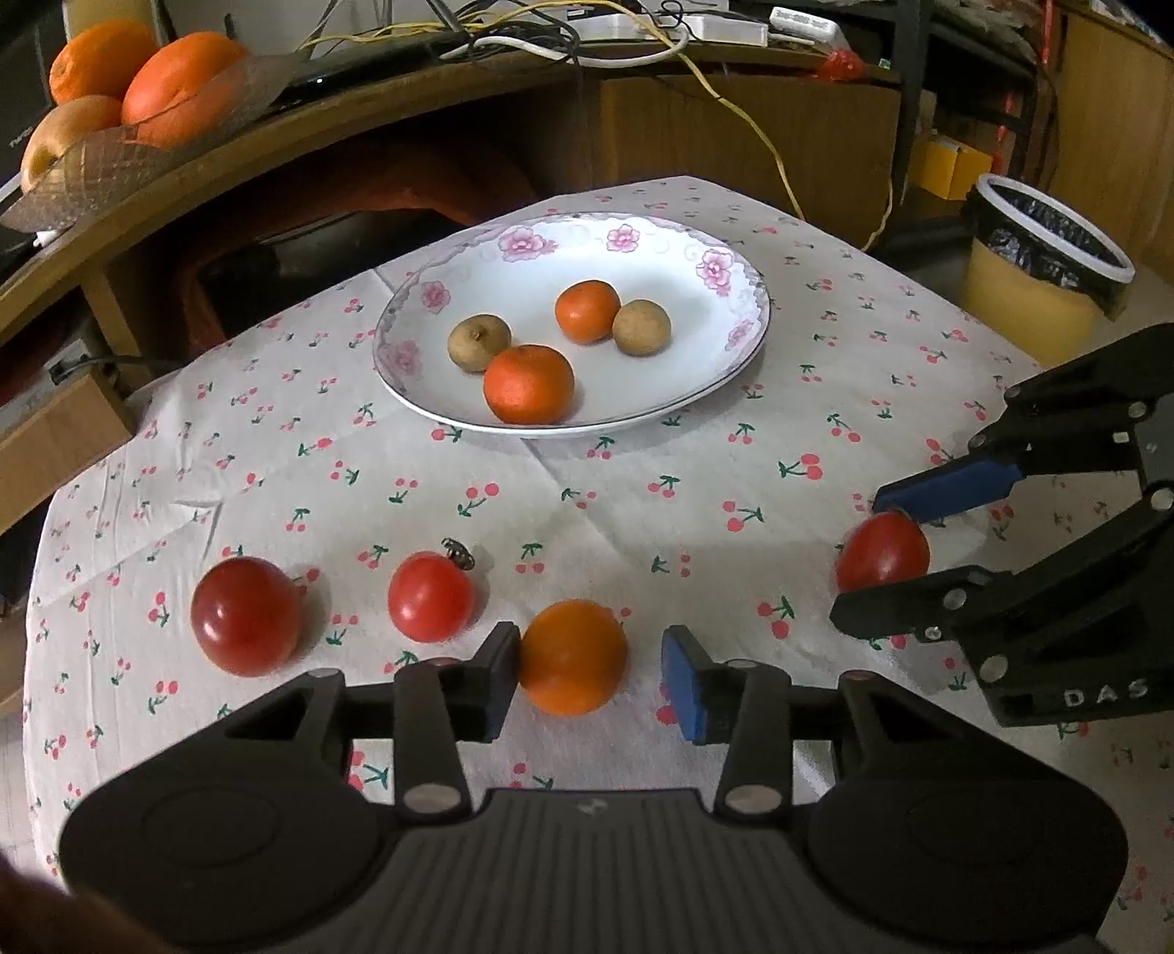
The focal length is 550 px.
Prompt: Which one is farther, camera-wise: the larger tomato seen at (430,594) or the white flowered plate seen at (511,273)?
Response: the white flowered plate

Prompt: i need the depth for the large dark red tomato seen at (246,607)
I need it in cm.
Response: about 15cm

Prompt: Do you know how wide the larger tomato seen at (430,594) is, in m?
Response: about 0.03m

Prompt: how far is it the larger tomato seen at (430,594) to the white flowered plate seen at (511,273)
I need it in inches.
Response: about 8in

